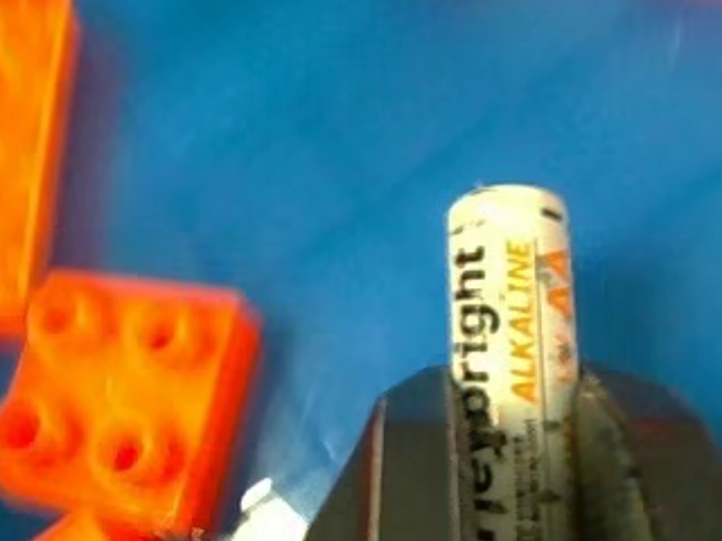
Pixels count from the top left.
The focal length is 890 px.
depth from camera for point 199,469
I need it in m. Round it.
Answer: Around 0.12 m.
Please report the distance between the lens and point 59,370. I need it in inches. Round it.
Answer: Around 5 in.
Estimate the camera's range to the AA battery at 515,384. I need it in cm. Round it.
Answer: Around 9 cm.
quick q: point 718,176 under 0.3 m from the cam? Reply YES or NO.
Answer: YES.
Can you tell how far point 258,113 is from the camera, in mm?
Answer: Around 150 mm.
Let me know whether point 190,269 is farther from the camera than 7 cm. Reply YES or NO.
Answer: YES.
